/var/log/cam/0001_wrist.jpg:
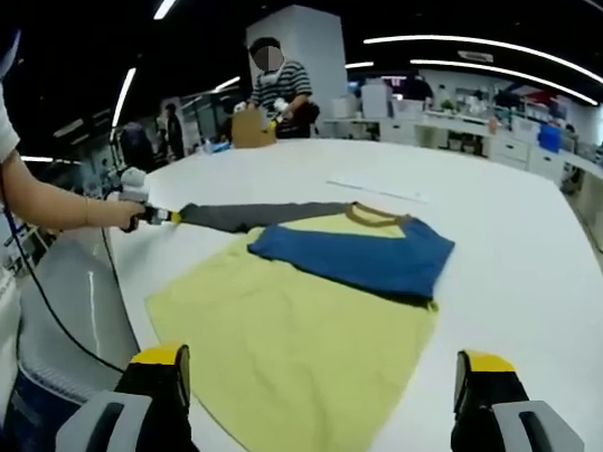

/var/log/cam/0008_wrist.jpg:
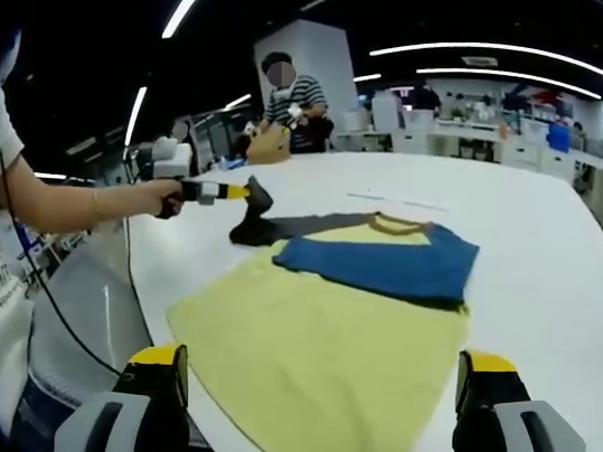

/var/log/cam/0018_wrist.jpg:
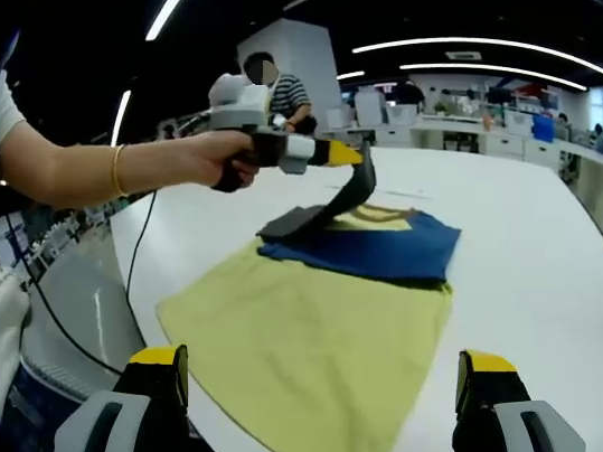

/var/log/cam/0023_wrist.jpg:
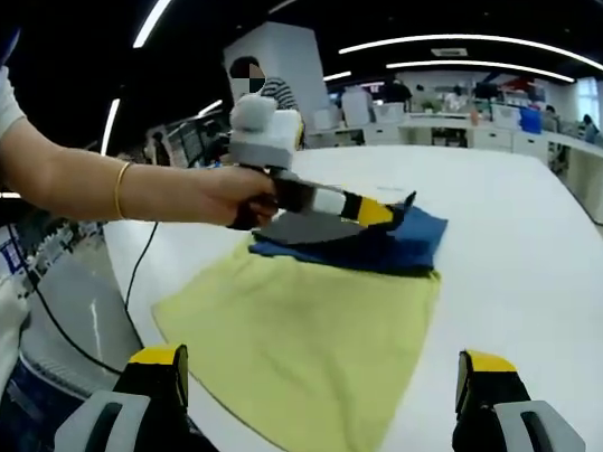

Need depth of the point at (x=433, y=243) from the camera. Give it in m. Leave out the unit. 0.293
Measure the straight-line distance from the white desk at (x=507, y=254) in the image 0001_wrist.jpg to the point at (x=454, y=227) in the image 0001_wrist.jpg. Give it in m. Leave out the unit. 0.111
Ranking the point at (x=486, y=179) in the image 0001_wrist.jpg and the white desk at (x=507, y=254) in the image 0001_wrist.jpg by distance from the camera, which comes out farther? point at (x=486, y=179) in the image 0001_wrist.jpg
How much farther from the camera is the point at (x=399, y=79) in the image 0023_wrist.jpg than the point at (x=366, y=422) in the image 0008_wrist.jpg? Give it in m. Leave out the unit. 4.218
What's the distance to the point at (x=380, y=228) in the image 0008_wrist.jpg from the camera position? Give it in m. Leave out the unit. 0.417
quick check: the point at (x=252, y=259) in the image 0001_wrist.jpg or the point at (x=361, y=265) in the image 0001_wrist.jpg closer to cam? point at (x=361, y=265) in the image 0001_wrist.jpg
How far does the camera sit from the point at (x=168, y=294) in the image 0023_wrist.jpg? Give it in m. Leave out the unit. 0.349
